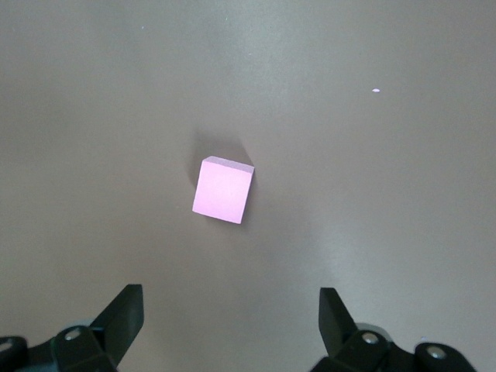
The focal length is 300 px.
Operator: Can you tell me the distance from the gripper's fingers to the pink-looking cube (cm)? Round it. Leave out the unit.
Robot: 20
